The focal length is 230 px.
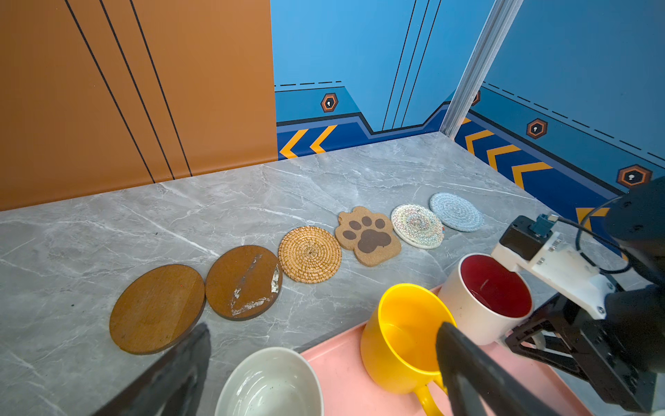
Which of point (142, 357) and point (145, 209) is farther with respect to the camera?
point (145, 209)

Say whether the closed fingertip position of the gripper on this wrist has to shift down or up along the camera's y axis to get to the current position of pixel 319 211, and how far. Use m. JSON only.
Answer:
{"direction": "up", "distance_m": 0.036}

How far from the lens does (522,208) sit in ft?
1.75

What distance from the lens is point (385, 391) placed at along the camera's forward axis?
27.5cm

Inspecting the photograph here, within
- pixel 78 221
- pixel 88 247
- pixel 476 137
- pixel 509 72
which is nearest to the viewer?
pixel 88 247

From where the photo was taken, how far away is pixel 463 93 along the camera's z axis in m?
0.72

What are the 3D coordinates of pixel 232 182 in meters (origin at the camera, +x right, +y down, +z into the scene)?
(-0.198, -0.044, 0.503)

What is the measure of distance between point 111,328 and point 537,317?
1.593 ft

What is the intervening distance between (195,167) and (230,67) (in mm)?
217

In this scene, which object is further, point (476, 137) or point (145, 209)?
point (476, 137)

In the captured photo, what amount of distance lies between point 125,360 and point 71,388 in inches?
1.93

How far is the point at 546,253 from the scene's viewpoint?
0.779 ft

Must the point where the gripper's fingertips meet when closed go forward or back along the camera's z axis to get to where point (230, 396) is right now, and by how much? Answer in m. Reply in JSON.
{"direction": "forward", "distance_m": 0.110}

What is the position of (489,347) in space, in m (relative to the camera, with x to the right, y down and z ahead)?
(0.226, 0.184, 0.318)

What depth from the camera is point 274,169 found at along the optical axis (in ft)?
1.79

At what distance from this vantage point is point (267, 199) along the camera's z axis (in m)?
0.48

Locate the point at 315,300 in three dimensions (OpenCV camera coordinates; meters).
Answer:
(-0.013, 0.132, 0.344)

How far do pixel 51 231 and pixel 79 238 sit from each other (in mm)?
50

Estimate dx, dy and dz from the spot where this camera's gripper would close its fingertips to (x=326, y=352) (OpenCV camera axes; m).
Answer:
(0.003, 0.125, 0.202)

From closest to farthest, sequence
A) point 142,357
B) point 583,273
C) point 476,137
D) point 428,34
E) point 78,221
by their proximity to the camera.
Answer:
point 583,273, point 142,357, point 78,221, point 428,34, point 476,137

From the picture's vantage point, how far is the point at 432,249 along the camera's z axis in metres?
0.43

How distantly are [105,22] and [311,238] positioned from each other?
0.43 metres

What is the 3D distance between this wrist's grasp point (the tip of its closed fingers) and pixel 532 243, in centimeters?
24.6

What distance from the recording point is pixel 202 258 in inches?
14.65

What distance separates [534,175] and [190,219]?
2.725ft

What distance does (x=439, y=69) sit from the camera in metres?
0.65
